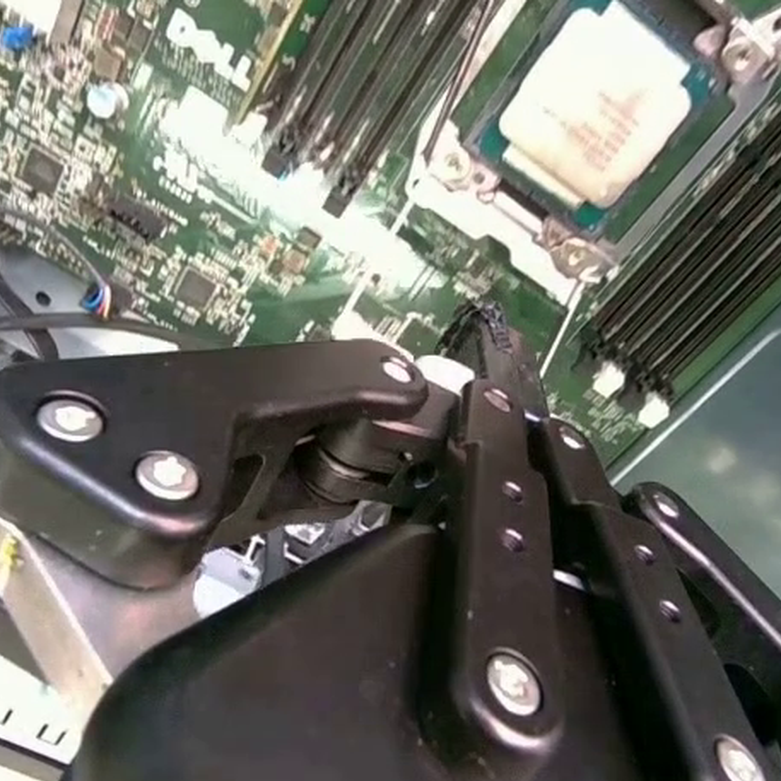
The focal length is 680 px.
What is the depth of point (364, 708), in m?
0.064
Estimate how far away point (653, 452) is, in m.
0.248
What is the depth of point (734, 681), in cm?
10.7
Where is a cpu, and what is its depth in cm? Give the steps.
Location: (604, 117)
Endpoints: (535, 61), (659, 152)
Size in the image = √((659 − 535)² + (152 − 61)²) = 154 px
Physical size ≈ 4.4 cm
Depth = focal length × physical size / size in the image = 680 × 4.4 / 154 = 19.4 cm
